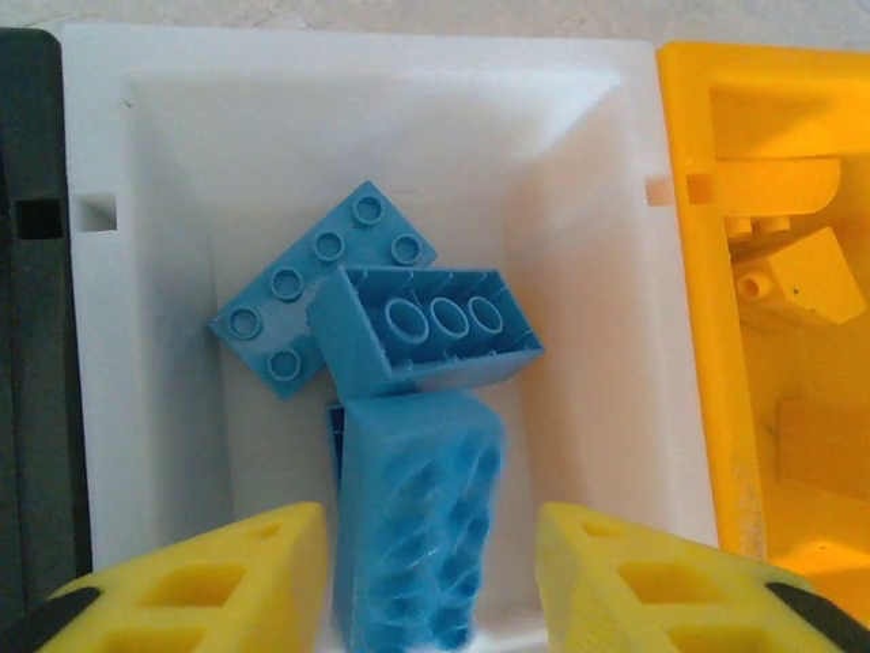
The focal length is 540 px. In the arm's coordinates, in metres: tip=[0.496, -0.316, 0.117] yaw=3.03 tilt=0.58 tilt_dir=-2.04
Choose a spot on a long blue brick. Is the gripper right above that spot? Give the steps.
Long blue brick: at (408, 463)
Spot straight below the gripper: (419, 514)
Error right in the picture ≈ -0.003 m
Error up in the picture ≈ 0.011 m
Picture right, in the arm's axes = (cos(yaw), sin(yaw)) = (cos(3.03), sin(3.03)) = (-0.994, 0.111)
Picture up, in the arm's axes = (-sin(yaw), cos(yaw)) = (-0.111, -0.994)
Move = error right * picture right + error up * picture up = -0.003 * (-0.994, 0.111) + 0.011 * (-0.111, -0.994) = (0.002, -0.011) m
Goal = tip + move = (0.496, -0.316) + (0.002, -0.011) = (0.498, -0.327) m
Length of the move = sqrt(0.002^2 + (-0.011)^2) = 0.011 m
Lined up (within 0.02 m)? 0.011 < 0.02, so yes
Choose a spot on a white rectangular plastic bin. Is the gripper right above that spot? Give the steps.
White rectangular plastic bin: at (163, 136)
Spot straight below the gripper: (419, 514)
Error right in the picture ≈ -0.053 m
Error up in the picture ≈ 0.079 m
Picture right, in the arm's axes = (cos(yaw), sin(yaw)) = (cos(3.03), sin(3.03)) = (-0.994, 0.111)
Picture up, in the arm's axes = (-sin(yaw), cos(yaw)) = (-0.111, -0.994)
Move = error right * picture right + error up * picture up = -0.053 * (-0.994, 0.111) + 0.079 * (-0.111, -0.994) = (0.044, -0.084) m
Goal = tip + move = (0.496, -0.316) + (0.044, -0.084) = (0.540, -0.400) m
Length of the move = sqrt(0.044^2 + (-0.084)^2) = 0.095 m
Lined up (within 0.02 m)? 0.095 >= 0.02, so no
